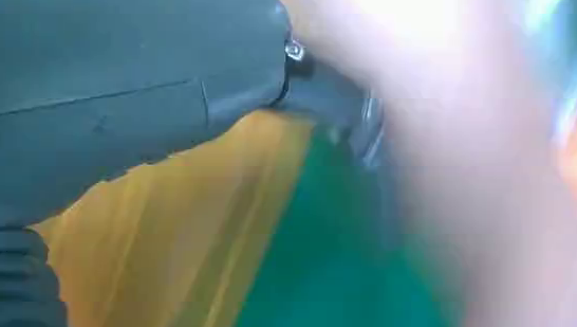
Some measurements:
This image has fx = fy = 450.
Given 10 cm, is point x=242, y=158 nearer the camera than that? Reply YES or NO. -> NO
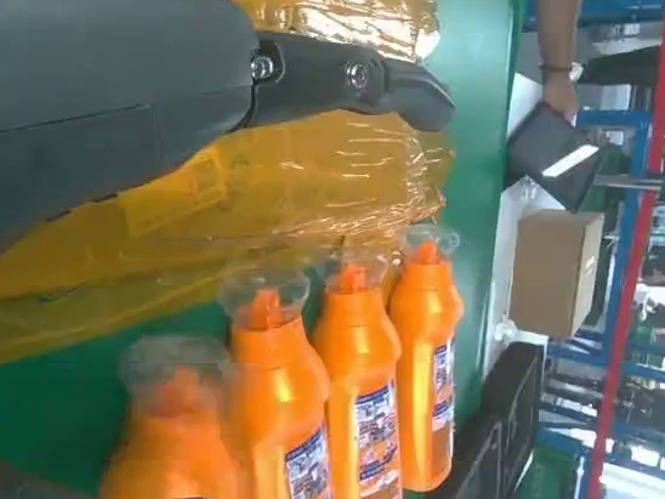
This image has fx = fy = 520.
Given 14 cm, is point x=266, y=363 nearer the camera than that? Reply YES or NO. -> NO
